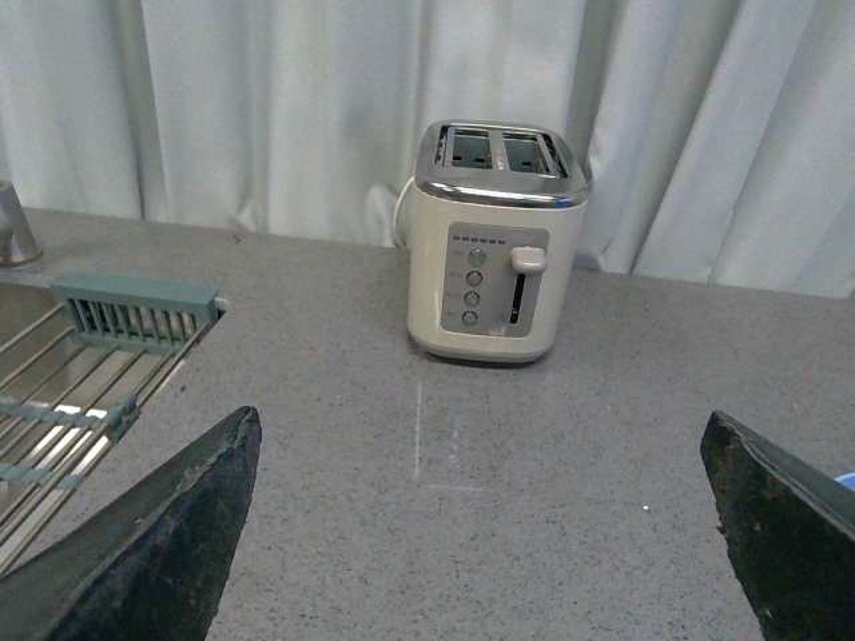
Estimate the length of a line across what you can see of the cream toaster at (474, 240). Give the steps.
Physical size ≈ 14.6 cm
Endpoints: (408, 235), (575, 248)
Size in the image = √((575 - 408)² + (248 - 235)²) = 168 px
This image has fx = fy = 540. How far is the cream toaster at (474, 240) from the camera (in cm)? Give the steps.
Distance = focal length · physical size / size in the image = 540 · 14.6 / 168 = 46.9 cm
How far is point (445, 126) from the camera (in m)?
0.591
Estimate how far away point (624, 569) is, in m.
0.356
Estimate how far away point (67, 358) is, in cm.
60.2
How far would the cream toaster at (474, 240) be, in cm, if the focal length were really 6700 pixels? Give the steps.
Distance = focal length · physical size / size in the image = 6700 · 14.6 / 168 = 582.3 cm
